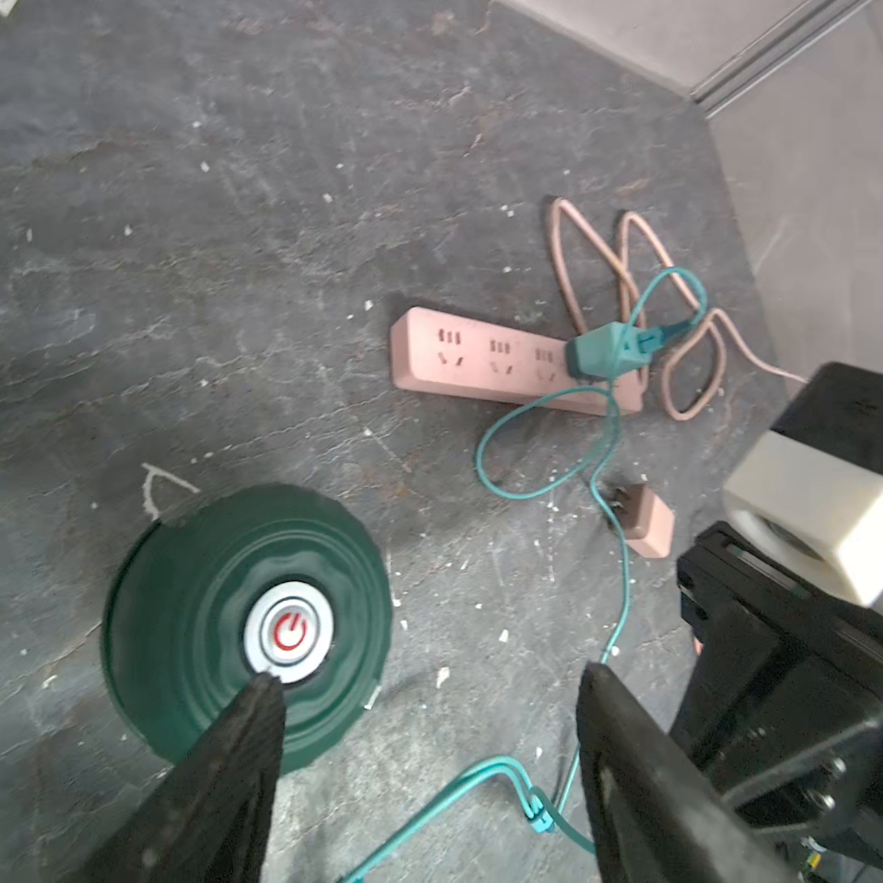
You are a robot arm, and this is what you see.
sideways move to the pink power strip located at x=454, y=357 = right by 16 mm
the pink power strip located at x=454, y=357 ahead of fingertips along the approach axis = 232 mm
